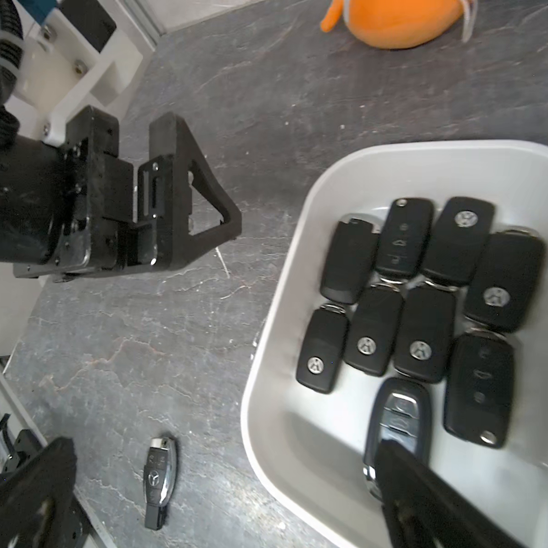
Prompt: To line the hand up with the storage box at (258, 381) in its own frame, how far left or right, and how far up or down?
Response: Right by 0.021 m, down by 0.082 m.

